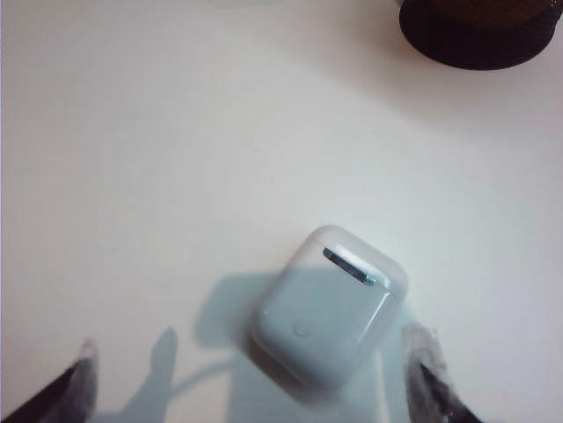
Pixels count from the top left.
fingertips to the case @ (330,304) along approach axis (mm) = 40
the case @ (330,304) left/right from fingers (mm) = right: 23
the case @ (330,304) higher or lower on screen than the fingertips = higher
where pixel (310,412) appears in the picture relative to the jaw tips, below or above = below
